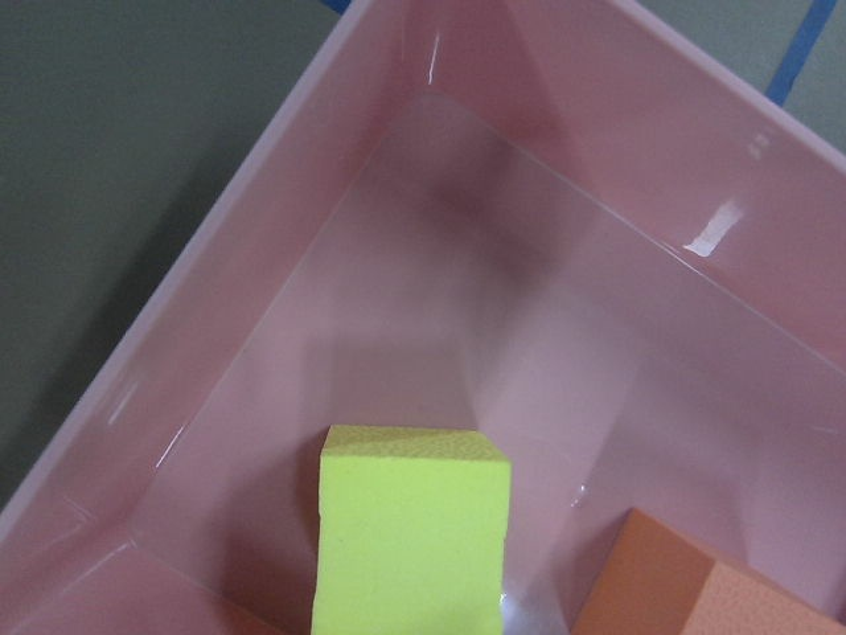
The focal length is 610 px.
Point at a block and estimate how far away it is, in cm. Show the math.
Location: (413, 496)
Edges: (321, 528), (504, 538)
Size in pixels = √((504 − 321)² + (538 − 528)²) = 183 px
Actual size ≈ 5.7 cm
Depth = focal length × actual size ÷ size in pixels = 610 × 5.7 ÷ 183 = 19.0 cm
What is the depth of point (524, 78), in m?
0.21
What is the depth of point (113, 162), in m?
0.25
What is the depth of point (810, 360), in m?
0.27
